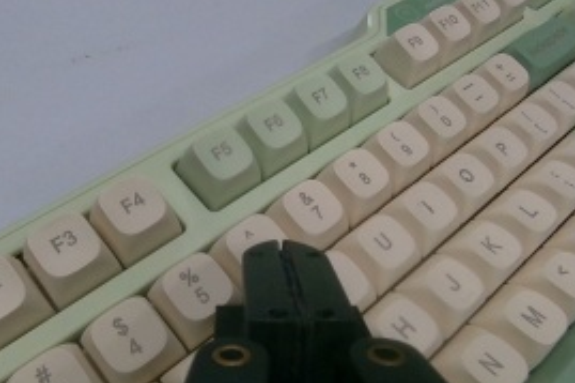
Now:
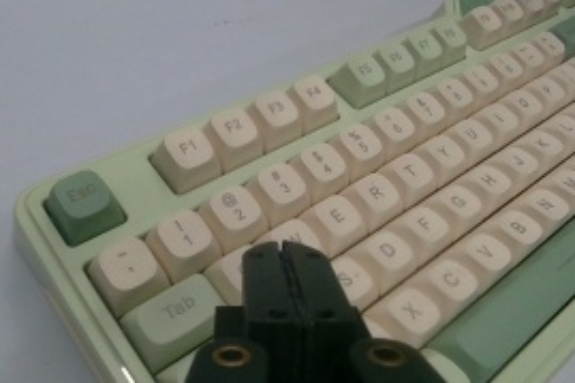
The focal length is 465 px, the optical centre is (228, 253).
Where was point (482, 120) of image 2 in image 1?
[400, 215]
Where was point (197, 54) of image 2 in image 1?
[40, 110]
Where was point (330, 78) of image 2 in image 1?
[179, 161]
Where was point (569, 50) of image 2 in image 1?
[535, 79]
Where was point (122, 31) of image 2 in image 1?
out of view
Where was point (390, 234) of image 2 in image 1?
out of view
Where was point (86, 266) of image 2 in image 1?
out of view
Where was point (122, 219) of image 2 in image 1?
out of view
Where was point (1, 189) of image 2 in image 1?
out of view
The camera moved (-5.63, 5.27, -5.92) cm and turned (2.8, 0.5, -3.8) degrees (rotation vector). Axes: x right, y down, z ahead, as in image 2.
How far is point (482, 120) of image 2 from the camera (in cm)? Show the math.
Match in image 1: (400, 215)
Lens distortion: small
Without the rotation = (400, 215) rotated by (-2.8, -0.5, 3.8) degrees = (396, 249)
Disparity in y = 249 - 120 = 129 px
Pixels from centre = 249 - 253 = -4 px
Depth = (focal length · move down - pixels from centre · move ahead) / disparity = (465 · 5.27 - (-4) · (-5.92)) / 129 = (2450.55 - 23.68) / 129 = 2426.87 / 129 = 18.8 cm
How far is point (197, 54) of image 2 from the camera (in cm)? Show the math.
Match in image 1: (40, 110)
Lens distortion: small
Without the rotation = (40, 110) rotated by (-2.8, -0.5, 3.8) degrees = (47, 122)
Disparity in x = 47 - 197 = -150 px
Pixels from centre = 47 - 228 = -181 px
Depth = (focal length · move right - pixels from centre · move ahead) / disparity = (465 · (-5.63) - (-181) · (-5.92)) / (-150) = (-2617.95 - 1071.52) / (-150) = -3689.47 / (-150) = 24.6 cm
